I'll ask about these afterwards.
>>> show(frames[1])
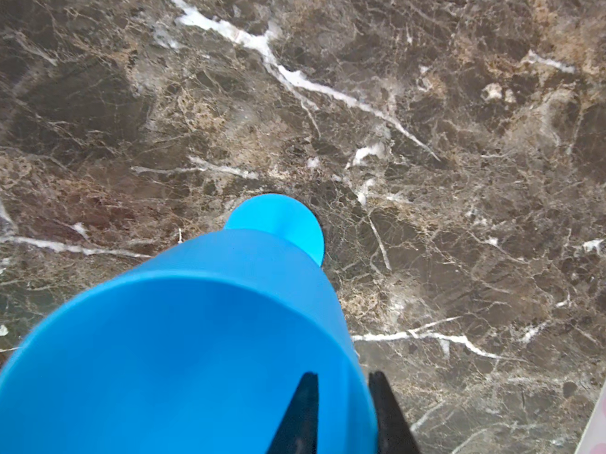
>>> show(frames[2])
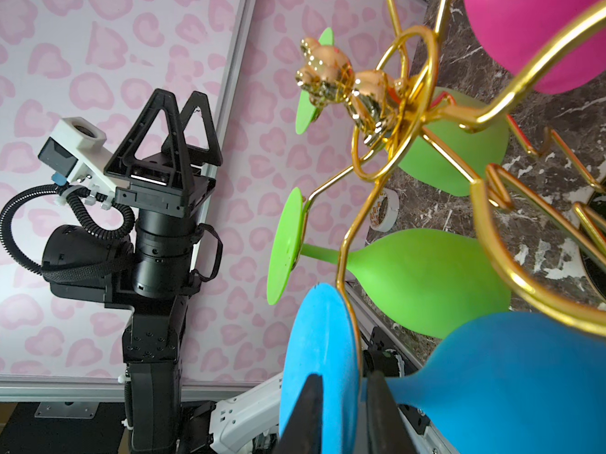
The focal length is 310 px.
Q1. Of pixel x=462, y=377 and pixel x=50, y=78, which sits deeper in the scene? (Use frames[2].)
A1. It would be pixel x=50, y=78.

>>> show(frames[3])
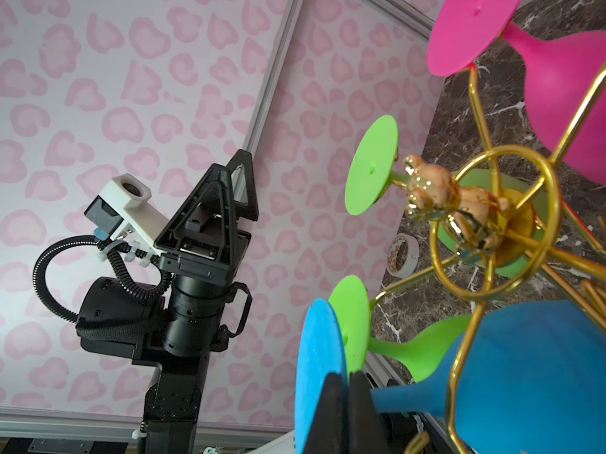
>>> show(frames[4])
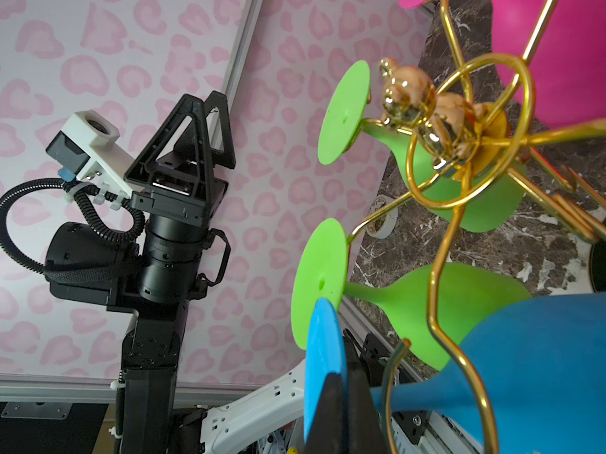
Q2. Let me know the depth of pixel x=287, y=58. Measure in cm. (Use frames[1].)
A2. Approximately 20.7cm.

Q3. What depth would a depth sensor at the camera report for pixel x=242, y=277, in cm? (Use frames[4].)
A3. 77.5cm.

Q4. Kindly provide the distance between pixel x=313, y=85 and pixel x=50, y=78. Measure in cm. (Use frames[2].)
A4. That's roughly 73.0cm.

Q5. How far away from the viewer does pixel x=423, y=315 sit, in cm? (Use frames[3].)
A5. The depth is 56.9cm.

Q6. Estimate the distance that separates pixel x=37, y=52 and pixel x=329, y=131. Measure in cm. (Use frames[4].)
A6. ~63.5cm

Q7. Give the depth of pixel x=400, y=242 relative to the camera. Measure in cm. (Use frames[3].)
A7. The camera is 69.0cm from pixel x=400, y=242.

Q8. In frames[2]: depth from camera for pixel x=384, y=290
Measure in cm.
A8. About 21.7cm.

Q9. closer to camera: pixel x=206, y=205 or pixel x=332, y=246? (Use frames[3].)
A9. Pixel x=206, y=205.

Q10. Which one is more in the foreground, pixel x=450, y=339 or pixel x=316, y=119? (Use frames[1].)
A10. Pixel x=316, y=119 is closest.

